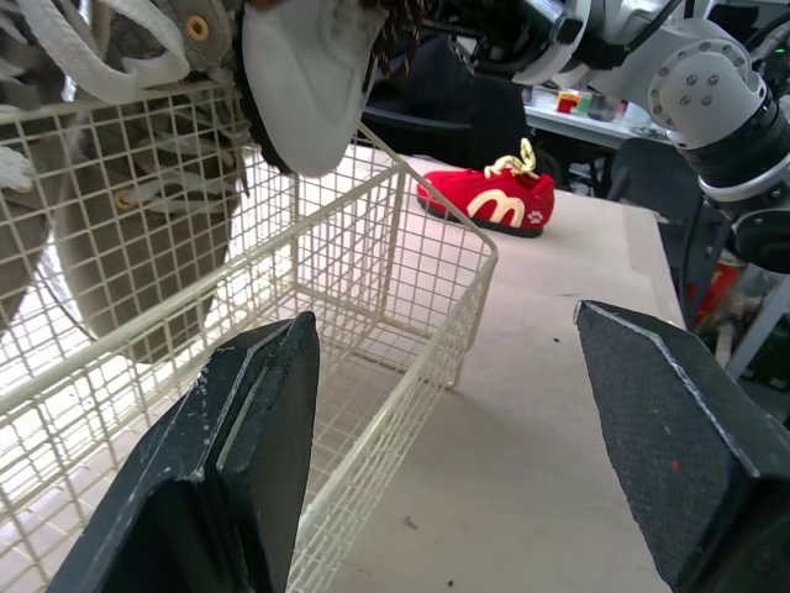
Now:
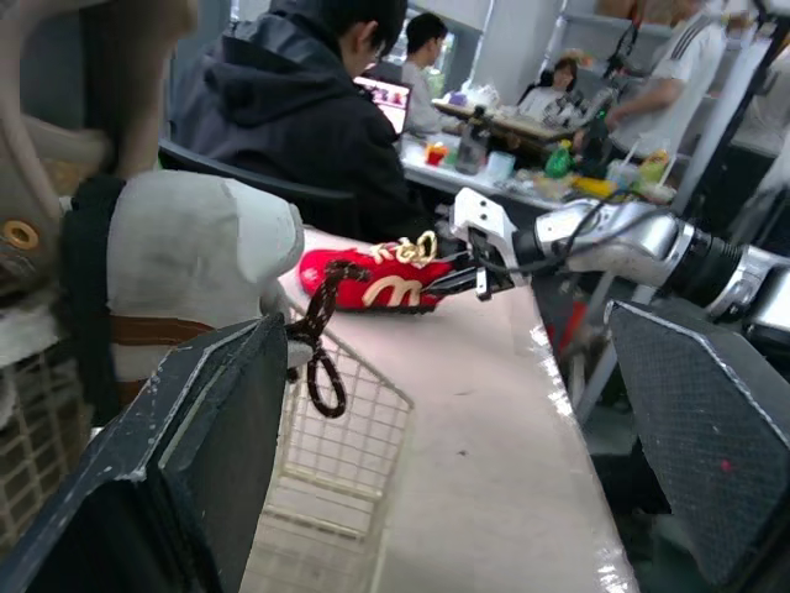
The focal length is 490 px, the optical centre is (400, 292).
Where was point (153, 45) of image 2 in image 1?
out of view
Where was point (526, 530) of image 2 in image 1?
hidden
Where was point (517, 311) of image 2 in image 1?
[636, 234]
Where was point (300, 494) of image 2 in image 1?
[396, 349]
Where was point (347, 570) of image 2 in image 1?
[431, 406]
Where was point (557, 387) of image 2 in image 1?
[670, 299]
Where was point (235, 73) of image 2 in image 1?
hidden
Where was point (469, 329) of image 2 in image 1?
[579, 244]
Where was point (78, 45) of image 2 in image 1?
out of view
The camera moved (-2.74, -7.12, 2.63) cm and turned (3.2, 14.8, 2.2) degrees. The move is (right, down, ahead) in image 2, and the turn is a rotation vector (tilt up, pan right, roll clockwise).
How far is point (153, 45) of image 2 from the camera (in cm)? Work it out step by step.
In image 1: out of view, so can't triangulate
Depth by eye ≈ 17.5 cm
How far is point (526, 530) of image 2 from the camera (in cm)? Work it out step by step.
In image 1: hidden, so can't triangulate
Depth by eye ≈ 34.2 cm
